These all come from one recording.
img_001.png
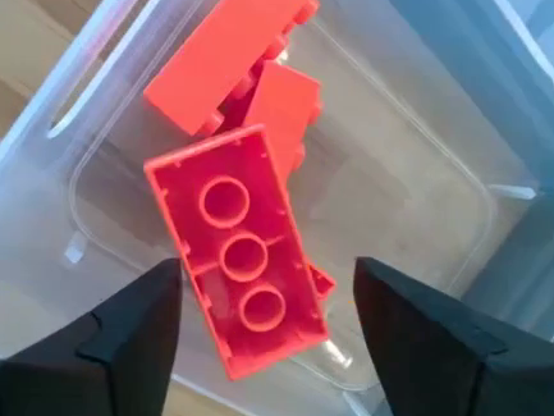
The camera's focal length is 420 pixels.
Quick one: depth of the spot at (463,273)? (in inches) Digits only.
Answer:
8.7
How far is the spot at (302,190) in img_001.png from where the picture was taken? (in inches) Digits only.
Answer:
7.1
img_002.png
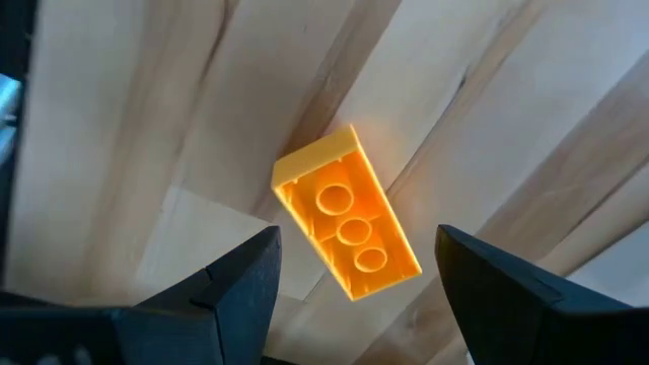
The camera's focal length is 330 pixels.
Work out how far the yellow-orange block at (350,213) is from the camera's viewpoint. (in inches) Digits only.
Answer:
4.6
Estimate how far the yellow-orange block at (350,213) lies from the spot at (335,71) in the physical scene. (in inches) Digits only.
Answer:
2.0
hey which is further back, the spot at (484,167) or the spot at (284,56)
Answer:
spot at (484,167)
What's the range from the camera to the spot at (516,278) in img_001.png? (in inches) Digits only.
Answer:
8.5
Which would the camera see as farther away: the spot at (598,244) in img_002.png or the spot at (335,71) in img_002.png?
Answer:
spot at (598,244) in img_002.png
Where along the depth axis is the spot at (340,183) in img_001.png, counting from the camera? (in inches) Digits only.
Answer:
7.3
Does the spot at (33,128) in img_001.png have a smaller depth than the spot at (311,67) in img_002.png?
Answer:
Yep.
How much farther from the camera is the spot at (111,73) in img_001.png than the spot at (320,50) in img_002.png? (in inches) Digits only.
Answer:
1.3
